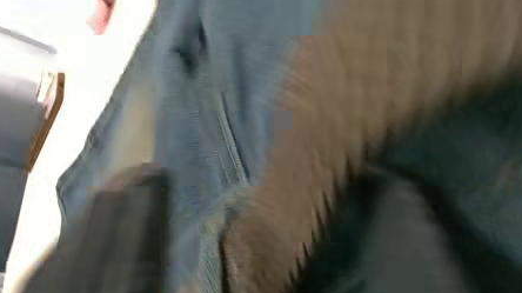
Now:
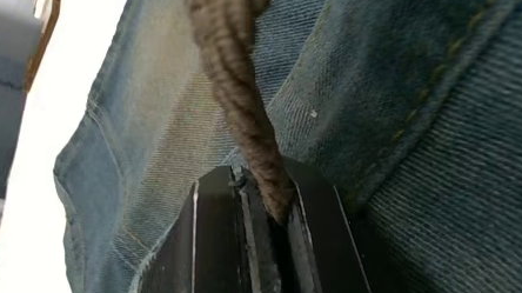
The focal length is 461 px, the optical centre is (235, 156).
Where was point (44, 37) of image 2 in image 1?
[47, 121]
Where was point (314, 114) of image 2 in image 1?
out of view
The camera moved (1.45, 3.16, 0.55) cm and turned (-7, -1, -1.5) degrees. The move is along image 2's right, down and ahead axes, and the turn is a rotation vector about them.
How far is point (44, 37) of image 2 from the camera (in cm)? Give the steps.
In image 1: (47, 121)
Lens distortion: small
Without the rotation = (47, 121) rotated by (7, 1, 1.5) degrees = (55, 59)
Disparity in y = 59 - 37 = 22 px
Pixels from centre = 59 - 156 = -97 px
Depth = (focal length * move down - pixels from centre * move ahead) / disparity = (461 * 3.16 - (-97) * 0.55) / 22 = (1456.76 - (-53.35)) / 22 = 1510.11 / 22 = 68.6 cm
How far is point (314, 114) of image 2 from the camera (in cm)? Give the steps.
In image 1: out of view, so can't triangulate
Depth: about 10.8 cm
